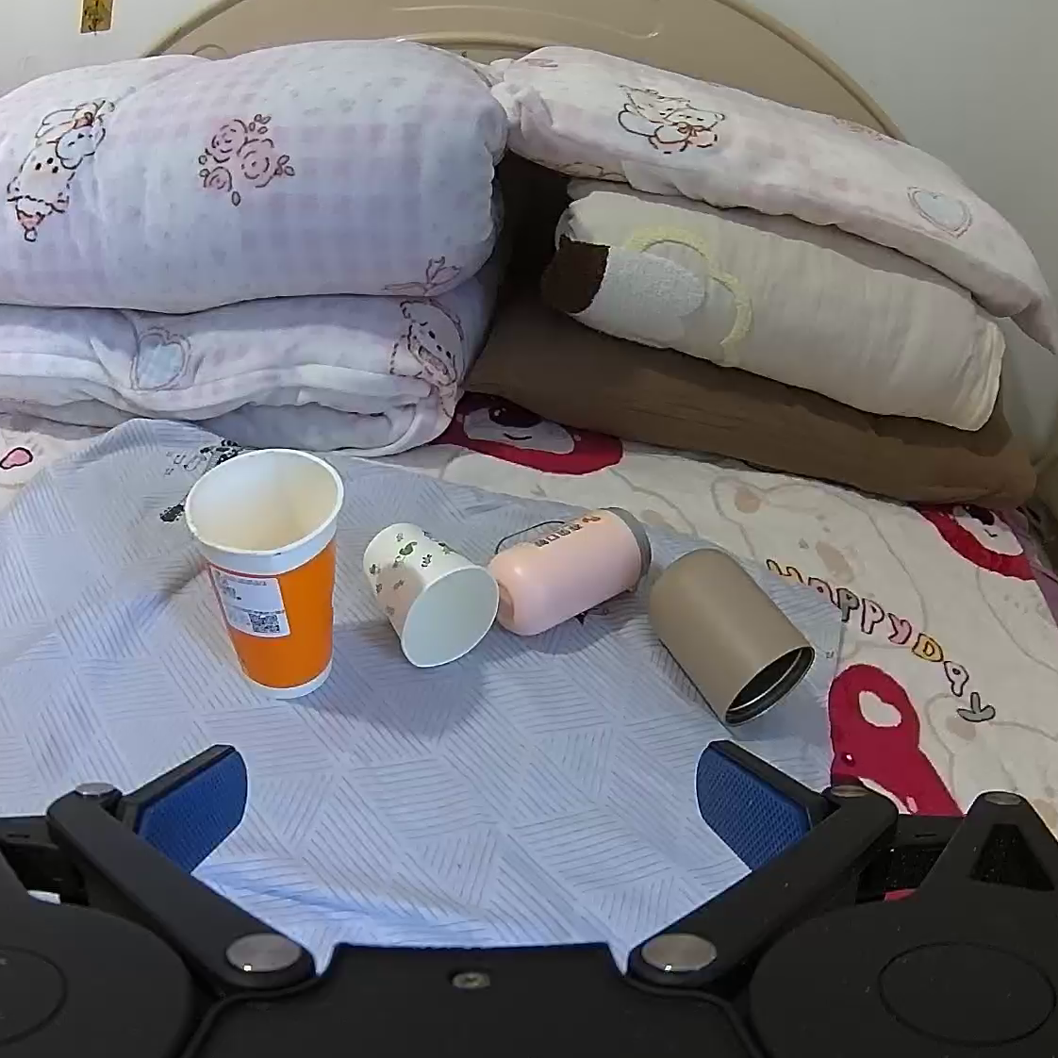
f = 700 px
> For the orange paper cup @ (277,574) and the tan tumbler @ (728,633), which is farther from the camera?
The tan tumbler
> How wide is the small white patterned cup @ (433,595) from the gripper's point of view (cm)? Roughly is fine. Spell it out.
Seven centimetres
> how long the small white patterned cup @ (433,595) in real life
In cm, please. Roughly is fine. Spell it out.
Ten centimetres
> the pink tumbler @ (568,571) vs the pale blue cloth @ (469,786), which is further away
The pink tumbler
